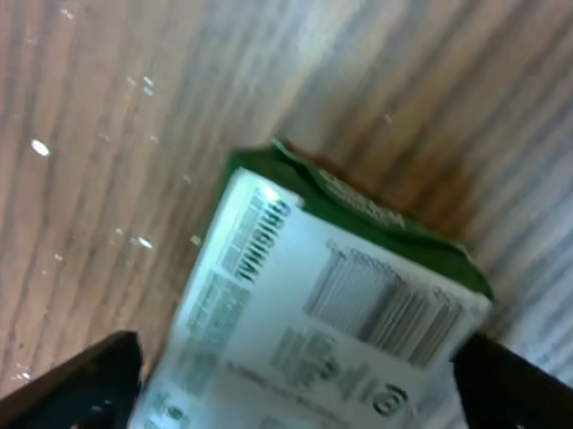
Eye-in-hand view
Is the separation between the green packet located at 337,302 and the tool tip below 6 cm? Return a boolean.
True
